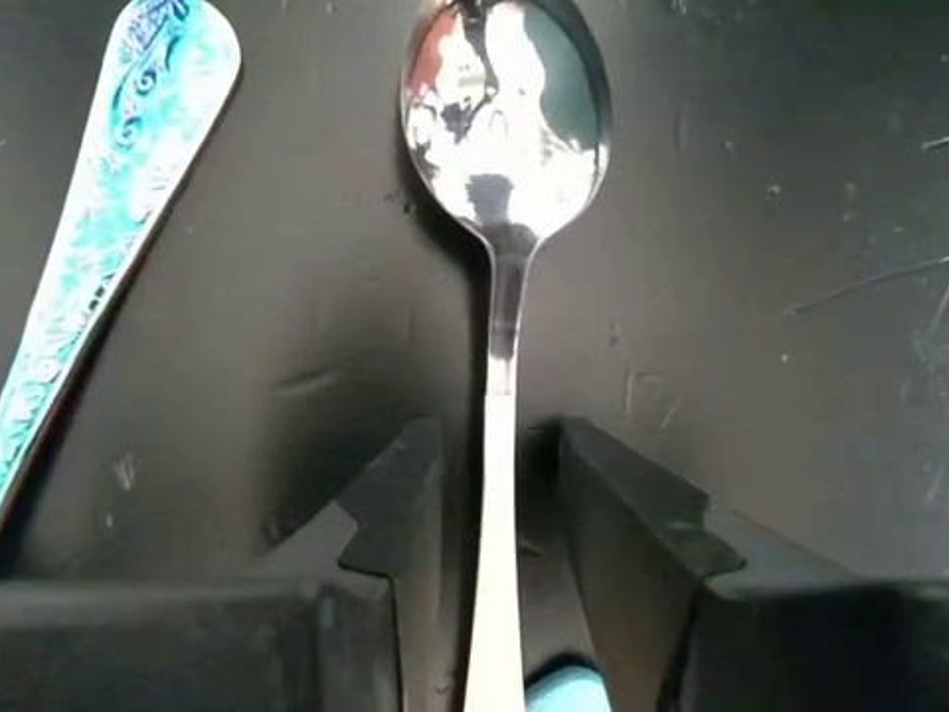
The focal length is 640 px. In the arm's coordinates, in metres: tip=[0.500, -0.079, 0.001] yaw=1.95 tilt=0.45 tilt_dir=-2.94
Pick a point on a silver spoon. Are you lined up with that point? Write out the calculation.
Silver spoon: pixel (505, 82)
Going straight down, the gripper lands at: (494, 462)
Error right in the picture ≈ 0.001 m
Error up in the picture ≈ 0.062 m
Picture right, in the arm's axes = (cos(yaw), sin(yaw)) = (cos(1.95), sin(1.95)) = (-0.370, 0.929)
Picture up, in the arm's axes = (-sin(yaw), cos(yaw)) = (-0.929, -0.370)
Move = error right × picture right + error up × picture up = 0.001 × (-0.370, 0.929) + 0.062 × (-0.929, -0.370) = (-0.058, -0.022) m
Target = tip + move = (0.500, -0.079) + (-0.058, -0.022) = (0.442, -0.101) m
Distance to move = √((-0.058)² + (-0.022)²) = 0.062 m
Lined up (within 0.02 m)? 0.062 ≥ 0.02, so no
